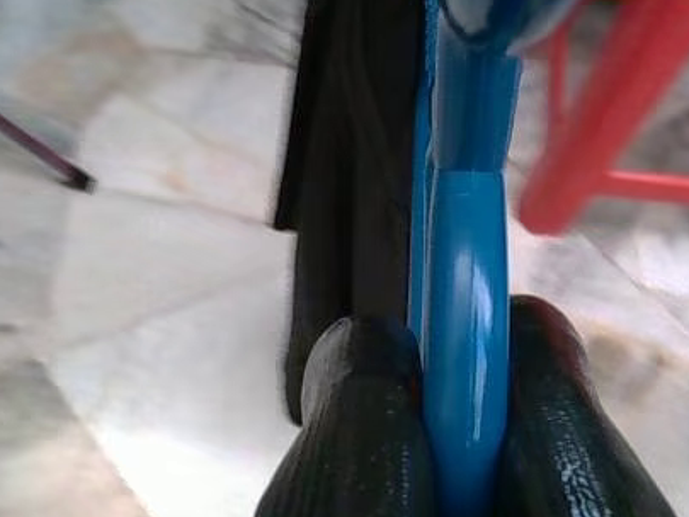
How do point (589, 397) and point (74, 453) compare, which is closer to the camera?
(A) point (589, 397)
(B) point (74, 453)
A

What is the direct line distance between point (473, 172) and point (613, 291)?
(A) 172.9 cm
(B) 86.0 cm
B

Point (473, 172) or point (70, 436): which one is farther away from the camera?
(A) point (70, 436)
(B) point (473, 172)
A

